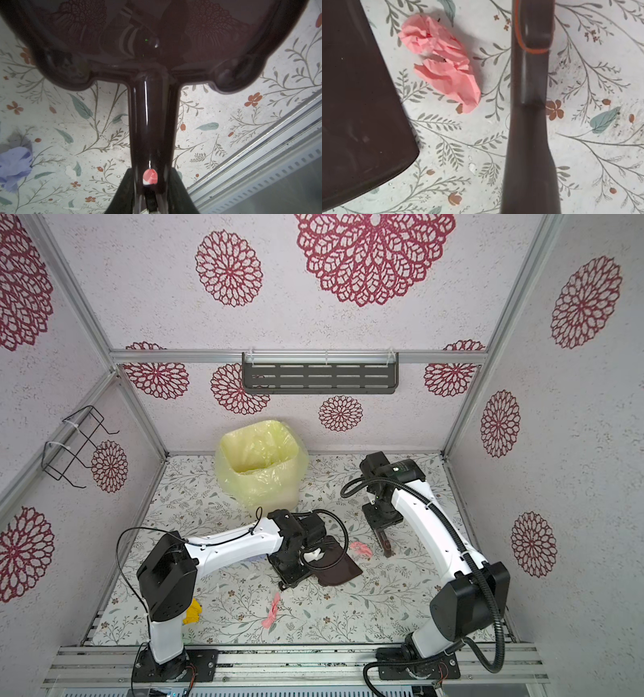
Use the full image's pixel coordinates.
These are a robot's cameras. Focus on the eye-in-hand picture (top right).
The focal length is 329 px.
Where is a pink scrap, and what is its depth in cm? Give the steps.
Location: (442, 63)
Edges: (424, 80), (461, 43)
Size in pixels = sqrt((461 - 424)^2 + (80 - 43)^2) = 52 px
Actual size ≈ 4.1 cm
Depth = focal length * actual size / size in pixels = 329 * 4.1 / 52 = 25.9 cm
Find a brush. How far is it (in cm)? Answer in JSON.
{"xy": [531, 126], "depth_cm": 13.7}
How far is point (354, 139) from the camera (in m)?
0.25
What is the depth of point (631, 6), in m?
0.28
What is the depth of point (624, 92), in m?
0.30
